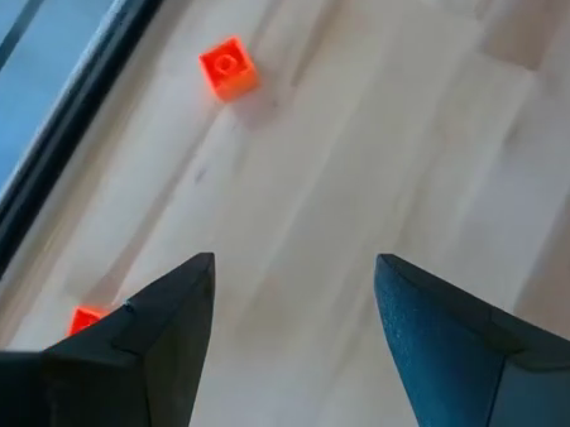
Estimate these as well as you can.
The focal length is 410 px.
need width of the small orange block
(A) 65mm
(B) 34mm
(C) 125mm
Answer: B
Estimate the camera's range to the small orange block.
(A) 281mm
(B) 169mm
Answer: A
